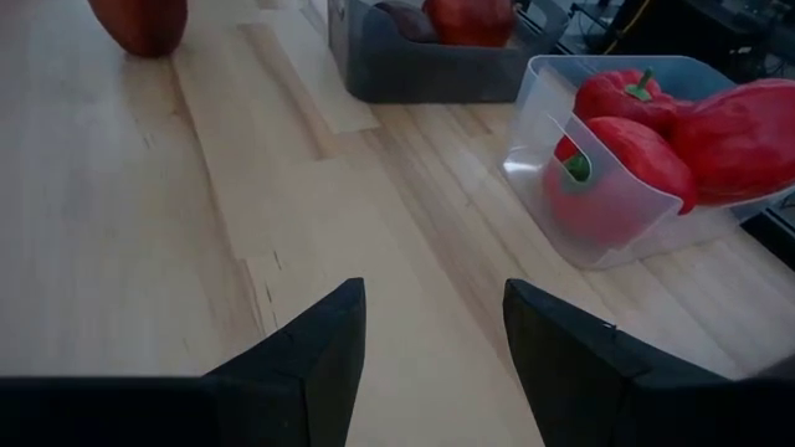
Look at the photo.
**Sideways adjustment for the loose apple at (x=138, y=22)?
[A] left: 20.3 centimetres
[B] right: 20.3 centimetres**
A

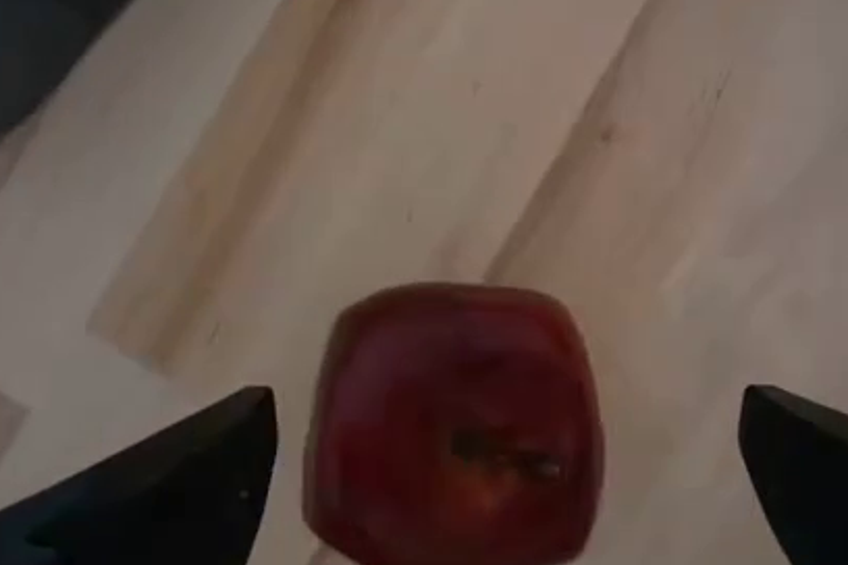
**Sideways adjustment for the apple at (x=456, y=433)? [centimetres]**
Left: 1.0 centimetres.

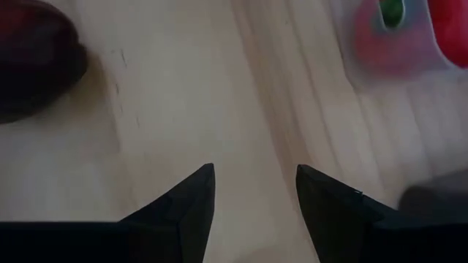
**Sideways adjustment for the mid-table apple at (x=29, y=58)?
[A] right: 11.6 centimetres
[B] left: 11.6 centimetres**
B

